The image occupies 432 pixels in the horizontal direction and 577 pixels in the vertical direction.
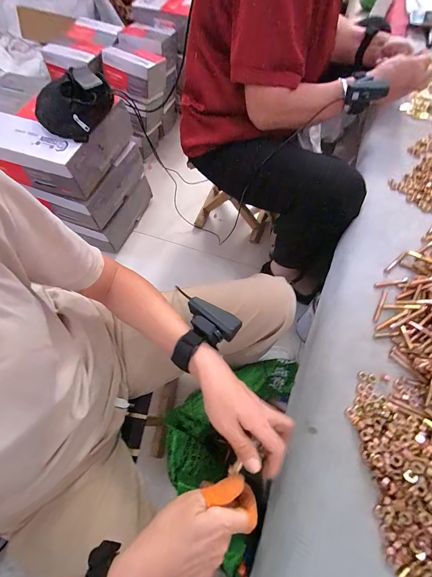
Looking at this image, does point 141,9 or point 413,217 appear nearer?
point 413,217

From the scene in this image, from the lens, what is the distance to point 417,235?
509 mm

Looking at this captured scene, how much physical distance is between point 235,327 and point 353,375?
209mm

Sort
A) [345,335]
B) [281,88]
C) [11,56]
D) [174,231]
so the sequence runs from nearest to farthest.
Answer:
[345,335]
[281,88]
[174,231]
[11,56]

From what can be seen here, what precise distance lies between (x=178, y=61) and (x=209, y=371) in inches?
51.67

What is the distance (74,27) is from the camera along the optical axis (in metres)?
1.055

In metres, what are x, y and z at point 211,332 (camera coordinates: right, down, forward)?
(-0.006, 0.054, 0.335)

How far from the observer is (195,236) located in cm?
103.4

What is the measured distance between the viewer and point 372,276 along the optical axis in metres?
0.476

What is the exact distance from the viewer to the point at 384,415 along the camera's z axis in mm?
374

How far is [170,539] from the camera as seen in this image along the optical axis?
0.257m

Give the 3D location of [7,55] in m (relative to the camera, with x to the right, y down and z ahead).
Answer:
(-0.914, -1.021, 1.203)

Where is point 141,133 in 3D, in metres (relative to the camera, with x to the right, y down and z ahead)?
(-0.304, -0.629, 1.115)

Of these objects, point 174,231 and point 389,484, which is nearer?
point 389,484

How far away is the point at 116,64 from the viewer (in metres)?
0.947

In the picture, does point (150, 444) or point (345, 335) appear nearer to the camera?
point (345, 335)

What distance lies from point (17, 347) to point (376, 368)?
1.482ft

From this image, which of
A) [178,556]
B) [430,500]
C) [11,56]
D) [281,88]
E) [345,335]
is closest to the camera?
[178,556]

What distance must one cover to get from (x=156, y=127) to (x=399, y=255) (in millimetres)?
1131

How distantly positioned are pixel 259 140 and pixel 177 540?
2.192ft

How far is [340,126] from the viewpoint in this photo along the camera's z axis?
881 millimetres

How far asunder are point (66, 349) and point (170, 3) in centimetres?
133.1

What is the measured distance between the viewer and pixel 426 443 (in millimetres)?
353
